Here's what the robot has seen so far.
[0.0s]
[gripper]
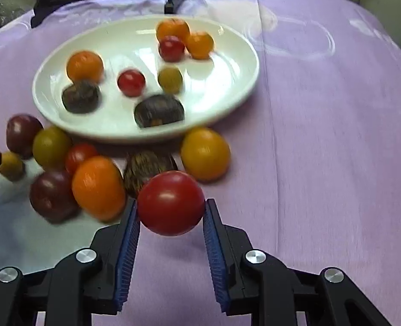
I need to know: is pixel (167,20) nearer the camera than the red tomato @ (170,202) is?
no
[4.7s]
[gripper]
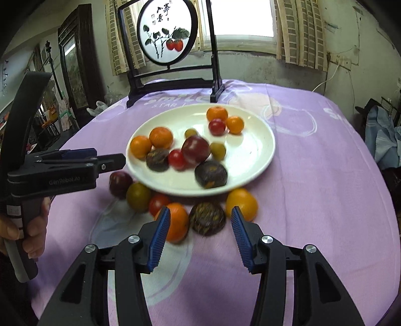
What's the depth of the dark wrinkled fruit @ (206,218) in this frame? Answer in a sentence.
I'd say 6.4 inches.
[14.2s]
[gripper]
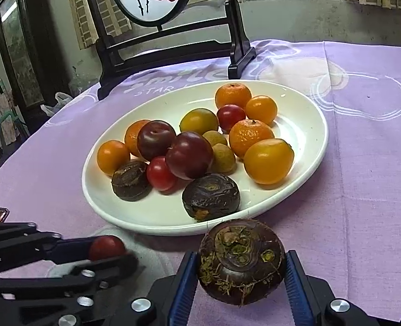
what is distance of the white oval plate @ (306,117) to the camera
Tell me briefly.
9.9 inches, roughly.
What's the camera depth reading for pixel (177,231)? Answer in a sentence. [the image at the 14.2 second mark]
I'd say 6.4 inches.
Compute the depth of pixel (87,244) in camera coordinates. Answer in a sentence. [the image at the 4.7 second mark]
It's 6.3 inches away.
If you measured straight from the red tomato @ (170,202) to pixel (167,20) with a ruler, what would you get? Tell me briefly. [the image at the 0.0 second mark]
~11.6 inches
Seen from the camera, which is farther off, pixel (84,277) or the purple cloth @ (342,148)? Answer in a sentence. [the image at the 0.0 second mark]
I'd go with the purple cloth @ (342,148).
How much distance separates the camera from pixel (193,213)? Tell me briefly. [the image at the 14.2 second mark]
Maybe 7.1 inches.
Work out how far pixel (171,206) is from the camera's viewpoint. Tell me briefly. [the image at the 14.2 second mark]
Roughly 8.6 inches from the viewpoint.
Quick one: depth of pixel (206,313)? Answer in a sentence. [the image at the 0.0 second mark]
Pixel (206,313) sits about 5.6 inches away.
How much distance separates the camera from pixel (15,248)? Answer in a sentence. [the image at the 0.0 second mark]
It's about 6.3 inches away.
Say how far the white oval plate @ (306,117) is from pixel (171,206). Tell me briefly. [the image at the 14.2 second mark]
About 6.5 inches, straight-line.
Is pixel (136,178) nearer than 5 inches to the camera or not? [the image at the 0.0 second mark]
no
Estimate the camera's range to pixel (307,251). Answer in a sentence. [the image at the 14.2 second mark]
Its depth is about 6.1 inches.
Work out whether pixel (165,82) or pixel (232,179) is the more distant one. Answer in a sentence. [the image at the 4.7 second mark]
Pixel (165,82) is the farther one.
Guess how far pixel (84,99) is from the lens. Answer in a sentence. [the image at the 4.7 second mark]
Its depth is about 45.5 inches.
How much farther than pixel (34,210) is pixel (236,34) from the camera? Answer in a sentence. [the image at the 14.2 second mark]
My estimate is 5.8 inches.
